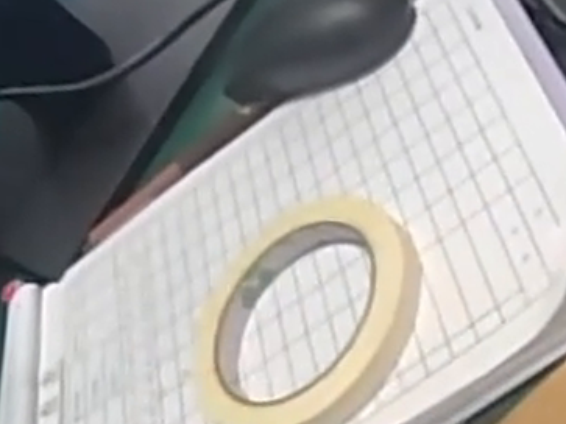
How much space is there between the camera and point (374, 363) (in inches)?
16.07

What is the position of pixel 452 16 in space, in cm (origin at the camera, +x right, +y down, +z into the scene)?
(7.5, -8.6, 49.8)

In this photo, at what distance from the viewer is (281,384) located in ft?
1.462

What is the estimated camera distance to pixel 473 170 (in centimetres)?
43.8

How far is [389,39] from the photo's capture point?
516mm

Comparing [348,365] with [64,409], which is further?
[64,409]

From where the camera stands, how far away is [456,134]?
1.495 feet

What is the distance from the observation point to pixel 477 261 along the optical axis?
0.410m

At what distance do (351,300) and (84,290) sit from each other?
0.595 ft

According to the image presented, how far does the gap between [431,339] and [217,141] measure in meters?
0.201

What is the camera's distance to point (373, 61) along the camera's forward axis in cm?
51.7

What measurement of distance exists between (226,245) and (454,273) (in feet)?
0.452

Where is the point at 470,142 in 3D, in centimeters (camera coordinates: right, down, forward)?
(7.4, -2.7, 44.7)

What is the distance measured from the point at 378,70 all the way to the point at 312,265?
101 mm

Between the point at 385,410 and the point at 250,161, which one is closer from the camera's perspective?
the point at 385,410

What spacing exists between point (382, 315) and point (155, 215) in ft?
0.611

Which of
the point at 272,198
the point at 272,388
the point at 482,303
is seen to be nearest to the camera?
the point at 482,303

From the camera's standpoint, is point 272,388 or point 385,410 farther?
point 272,388

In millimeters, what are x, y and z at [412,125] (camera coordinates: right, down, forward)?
(54, -36, 476)

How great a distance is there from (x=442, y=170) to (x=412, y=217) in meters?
0.023

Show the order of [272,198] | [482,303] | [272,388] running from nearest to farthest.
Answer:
[482,303]
[272,388]
[272,198]

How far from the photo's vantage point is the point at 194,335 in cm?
49.5

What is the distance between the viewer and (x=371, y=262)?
43.9cm
